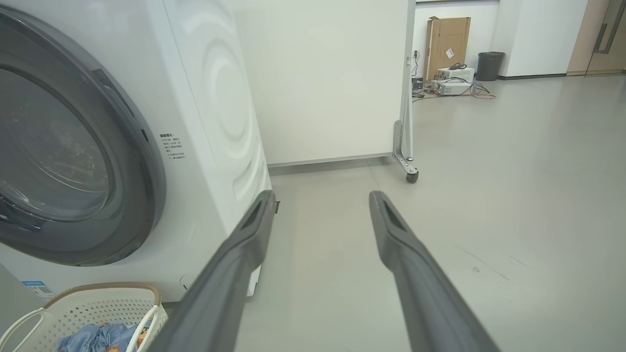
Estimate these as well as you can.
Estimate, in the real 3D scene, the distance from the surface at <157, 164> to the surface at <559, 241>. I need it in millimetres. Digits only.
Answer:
1031
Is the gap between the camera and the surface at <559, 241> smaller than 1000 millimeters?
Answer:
yes
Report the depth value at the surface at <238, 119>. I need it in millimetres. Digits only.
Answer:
631
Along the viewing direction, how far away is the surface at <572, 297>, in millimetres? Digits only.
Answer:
523
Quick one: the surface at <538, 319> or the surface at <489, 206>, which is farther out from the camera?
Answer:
surface at <489, 206>
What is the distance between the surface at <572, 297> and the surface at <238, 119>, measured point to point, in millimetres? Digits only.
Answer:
926
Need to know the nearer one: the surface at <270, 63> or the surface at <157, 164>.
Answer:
surface at <157, 164>
